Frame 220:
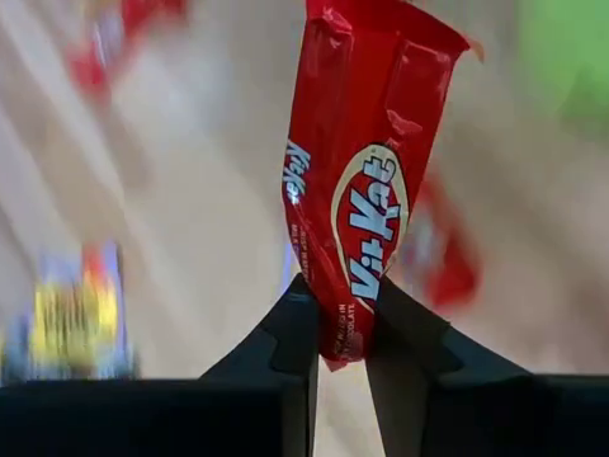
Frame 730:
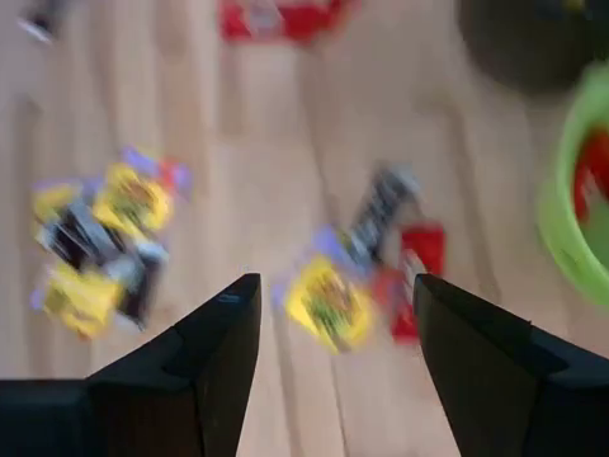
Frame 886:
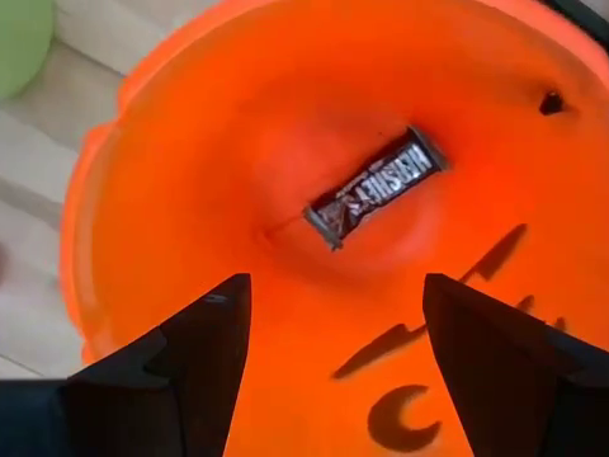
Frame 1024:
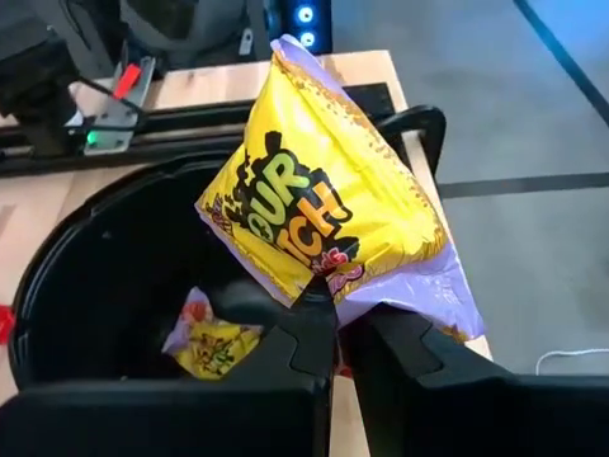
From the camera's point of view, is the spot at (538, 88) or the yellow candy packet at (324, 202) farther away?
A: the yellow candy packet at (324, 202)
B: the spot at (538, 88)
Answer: B
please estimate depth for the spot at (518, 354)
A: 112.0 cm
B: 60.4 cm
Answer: A
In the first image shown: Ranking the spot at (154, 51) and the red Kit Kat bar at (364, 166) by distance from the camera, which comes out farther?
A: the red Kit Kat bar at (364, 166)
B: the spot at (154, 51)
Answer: B
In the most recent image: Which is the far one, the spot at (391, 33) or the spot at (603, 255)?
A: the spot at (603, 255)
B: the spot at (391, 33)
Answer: B
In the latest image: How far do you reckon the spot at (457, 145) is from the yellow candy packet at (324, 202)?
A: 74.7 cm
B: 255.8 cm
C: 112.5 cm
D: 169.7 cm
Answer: D
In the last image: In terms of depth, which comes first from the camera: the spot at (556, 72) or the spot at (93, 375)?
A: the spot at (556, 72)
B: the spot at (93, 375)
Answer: B
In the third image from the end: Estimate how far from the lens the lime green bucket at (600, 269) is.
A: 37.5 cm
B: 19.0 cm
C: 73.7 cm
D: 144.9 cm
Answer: B
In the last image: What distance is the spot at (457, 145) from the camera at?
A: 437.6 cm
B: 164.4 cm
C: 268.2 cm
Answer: B
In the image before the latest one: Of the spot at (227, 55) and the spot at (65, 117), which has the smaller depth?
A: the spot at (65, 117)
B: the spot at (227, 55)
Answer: B
